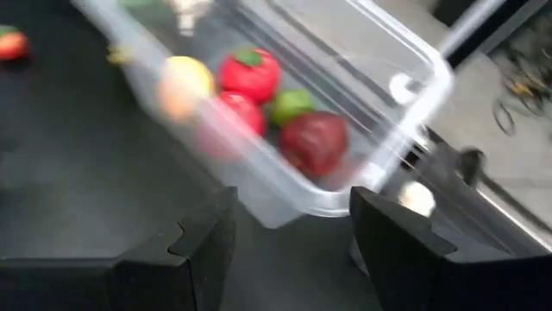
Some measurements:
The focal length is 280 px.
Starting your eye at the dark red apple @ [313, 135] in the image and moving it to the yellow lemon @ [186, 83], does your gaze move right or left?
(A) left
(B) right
A
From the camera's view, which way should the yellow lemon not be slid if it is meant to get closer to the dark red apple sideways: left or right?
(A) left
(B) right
A
